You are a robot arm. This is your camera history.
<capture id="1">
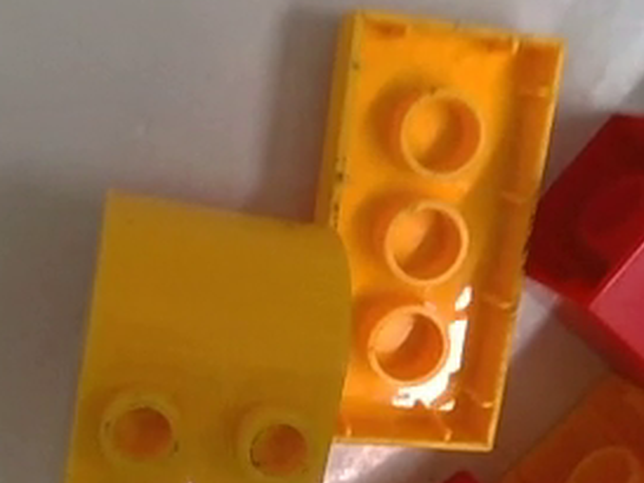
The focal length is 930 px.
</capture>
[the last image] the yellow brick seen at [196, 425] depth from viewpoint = 11 centimeters.
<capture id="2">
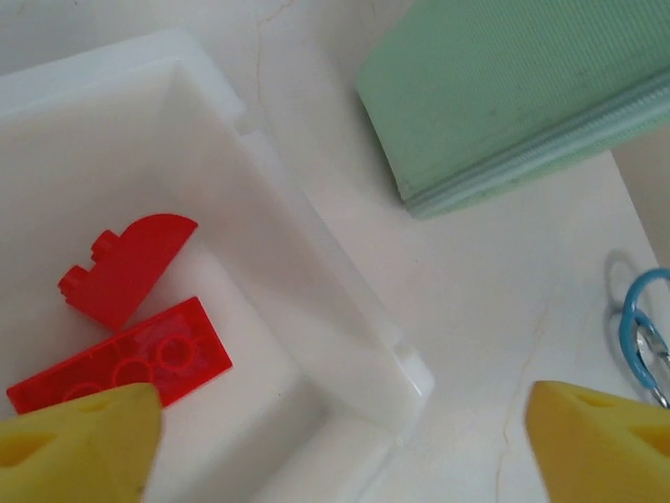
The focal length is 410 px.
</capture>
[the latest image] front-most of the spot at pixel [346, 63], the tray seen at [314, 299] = The tray seen at [314, 299].
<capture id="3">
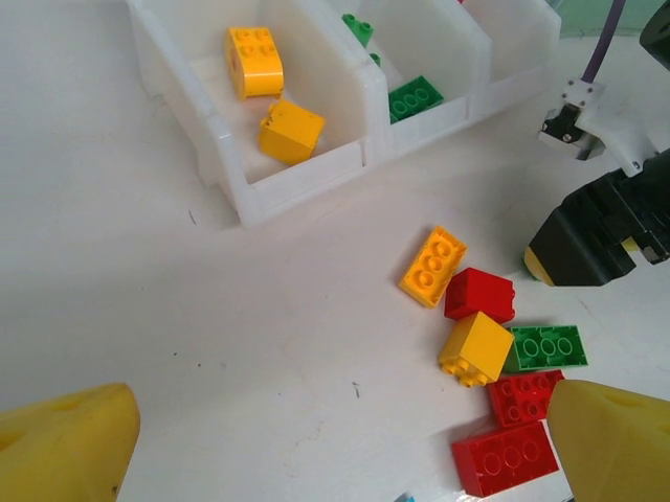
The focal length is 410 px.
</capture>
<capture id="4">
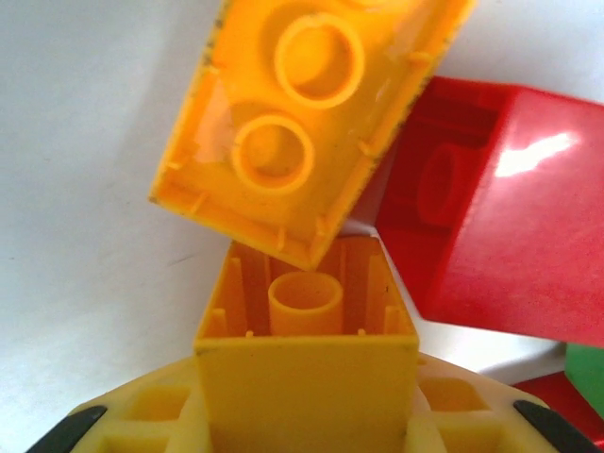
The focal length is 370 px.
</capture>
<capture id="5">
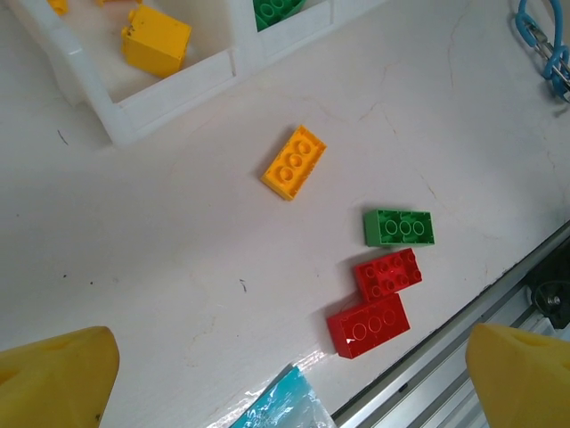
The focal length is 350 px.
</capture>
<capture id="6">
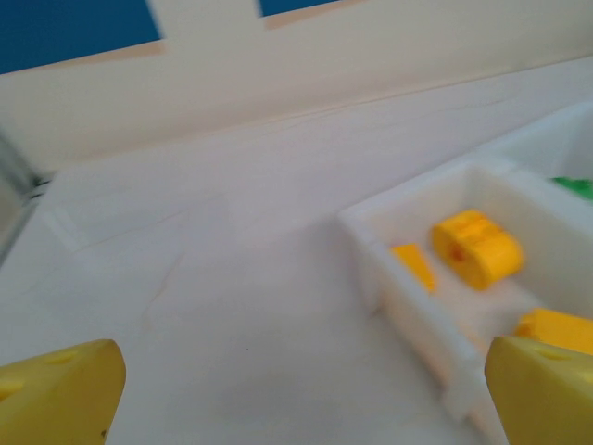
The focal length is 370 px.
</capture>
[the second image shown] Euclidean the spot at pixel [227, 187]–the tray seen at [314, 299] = 5 centimeters.
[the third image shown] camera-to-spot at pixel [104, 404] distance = 8 centimeters.
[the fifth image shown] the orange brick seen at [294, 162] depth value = 30 centimeters.
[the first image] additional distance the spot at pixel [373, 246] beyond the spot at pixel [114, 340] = 3 centimeters.
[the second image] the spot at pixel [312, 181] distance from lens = 23 centimeters.
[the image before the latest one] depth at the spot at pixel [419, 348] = 33 centimeters.
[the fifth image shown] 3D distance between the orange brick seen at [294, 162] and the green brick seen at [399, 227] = 11 centimeters.
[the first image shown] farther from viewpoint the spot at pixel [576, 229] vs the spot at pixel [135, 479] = The spot at pixel [576, 229].
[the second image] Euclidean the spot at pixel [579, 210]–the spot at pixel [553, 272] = 8 centimeters.
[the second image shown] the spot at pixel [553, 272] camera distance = 31 centimeters.
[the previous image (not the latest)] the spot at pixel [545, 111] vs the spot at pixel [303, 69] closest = The spot at pixel [303, 69].
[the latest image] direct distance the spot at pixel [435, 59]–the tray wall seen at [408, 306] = 44 centimeters.
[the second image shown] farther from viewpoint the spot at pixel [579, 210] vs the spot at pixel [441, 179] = The spot at pixel [579, 210].
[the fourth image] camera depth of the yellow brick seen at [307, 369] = 5 centimeters.
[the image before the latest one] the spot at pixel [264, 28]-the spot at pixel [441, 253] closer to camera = The spot at pixel [264, 28].
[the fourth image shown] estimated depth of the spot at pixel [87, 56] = 6 centimeters.
